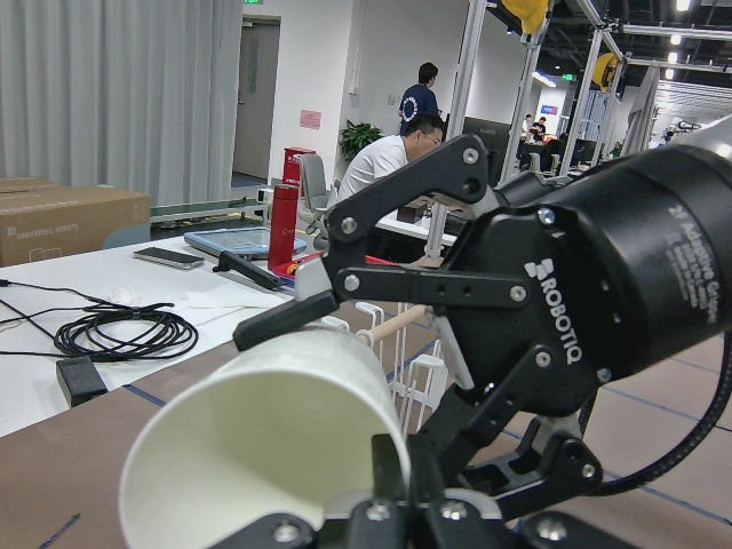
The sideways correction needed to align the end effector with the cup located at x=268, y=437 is 51mm to the left.
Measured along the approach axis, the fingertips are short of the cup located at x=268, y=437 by 43mm.
